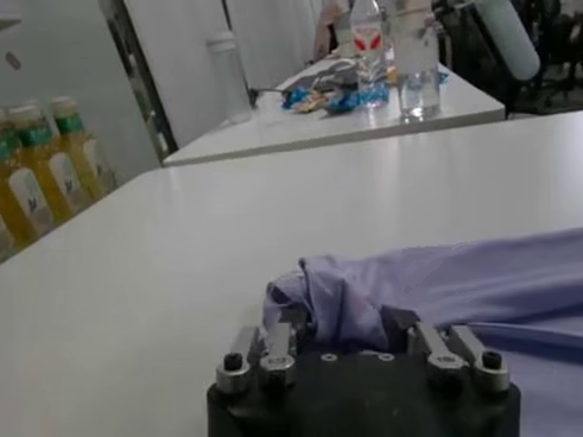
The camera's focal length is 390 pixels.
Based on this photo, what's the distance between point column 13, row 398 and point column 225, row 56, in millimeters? 799 mm
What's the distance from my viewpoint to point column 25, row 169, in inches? 24.7 in
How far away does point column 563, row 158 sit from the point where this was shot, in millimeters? 372 mm
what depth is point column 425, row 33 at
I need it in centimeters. 59.2 cm
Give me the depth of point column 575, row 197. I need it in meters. 0.301 m
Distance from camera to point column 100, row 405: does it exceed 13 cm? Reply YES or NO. YES
